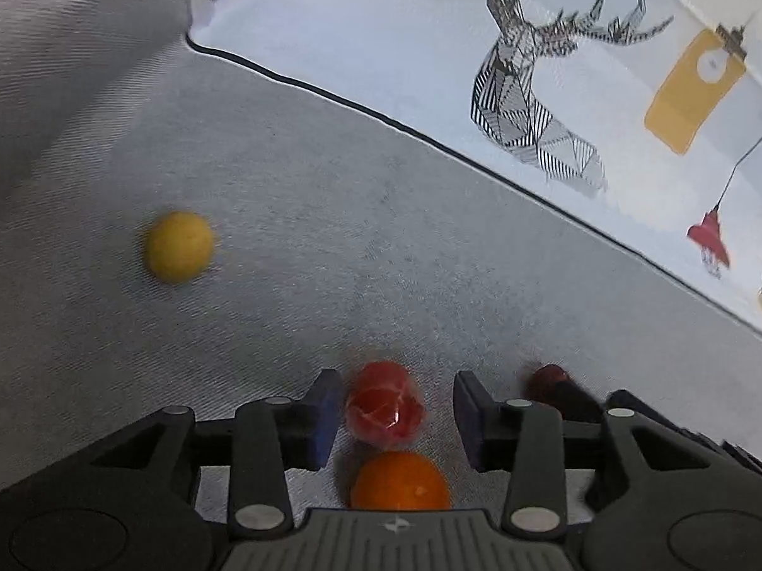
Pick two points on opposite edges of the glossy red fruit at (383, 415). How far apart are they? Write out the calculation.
True size ≈ 3.3 cm
Endpoints: (374, 445), (399, 364)
Size in pixels = √((399 - 374)² + (445 - 364)²) = 85 px
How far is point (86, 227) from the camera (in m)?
0.162
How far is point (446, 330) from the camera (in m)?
0.220
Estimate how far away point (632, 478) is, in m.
0.065
